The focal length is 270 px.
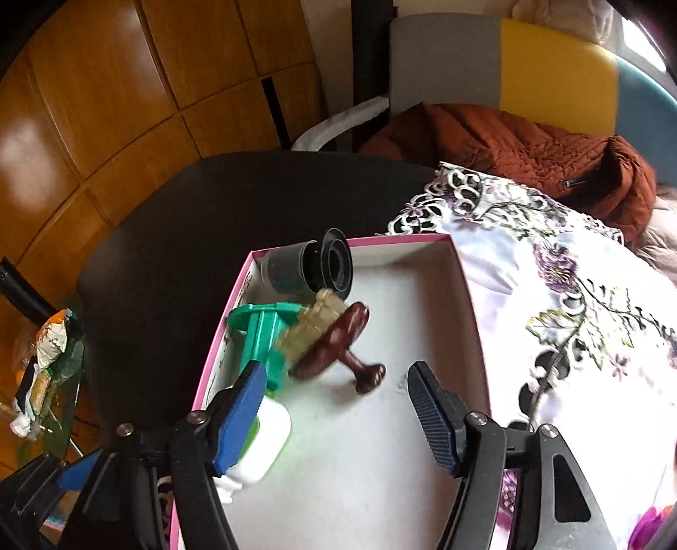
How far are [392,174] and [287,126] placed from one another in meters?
0.91

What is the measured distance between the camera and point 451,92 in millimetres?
626

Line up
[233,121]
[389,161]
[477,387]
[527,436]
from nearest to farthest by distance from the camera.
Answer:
[527,436] → [477,387] → [389,161] → [233,121]

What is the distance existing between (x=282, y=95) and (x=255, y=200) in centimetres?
88.4

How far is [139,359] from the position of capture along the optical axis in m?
0.23

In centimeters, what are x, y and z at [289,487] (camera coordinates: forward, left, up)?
(12.8, 3.2, -13.7)

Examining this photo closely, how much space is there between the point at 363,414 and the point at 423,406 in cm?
8.5

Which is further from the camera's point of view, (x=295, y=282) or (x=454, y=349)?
(x=295, y=282)

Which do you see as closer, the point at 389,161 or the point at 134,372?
the point at 134,372

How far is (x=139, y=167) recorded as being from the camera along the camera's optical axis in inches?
24.07

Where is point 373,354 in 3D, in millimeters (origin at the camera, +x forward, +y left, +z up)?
(184, -25, -57)

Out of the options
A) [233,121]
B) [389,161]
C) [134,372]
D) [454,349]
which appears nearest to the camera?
[454,349]

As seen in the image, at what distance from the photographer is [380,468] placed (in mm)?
130

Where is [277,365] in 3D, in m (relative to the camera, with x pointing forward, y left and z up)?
(0.162, 0.040, -0.058)

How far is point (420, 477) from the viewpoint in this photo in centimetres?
12.0

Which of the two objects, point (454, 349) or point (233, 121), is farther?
point (233, 121)

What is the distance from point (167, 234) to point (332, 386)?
0.40 meters

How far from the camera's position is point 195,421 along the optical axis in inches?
2.52

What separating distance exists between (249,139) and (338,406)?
1072 mm

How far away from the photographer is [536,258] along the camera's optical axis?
0.22m

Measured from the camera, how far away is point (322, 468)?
135 millimetres

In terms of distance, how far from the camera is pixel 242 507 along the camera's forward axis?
119 mm

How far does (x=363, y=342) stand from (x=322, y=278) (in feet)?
0.18
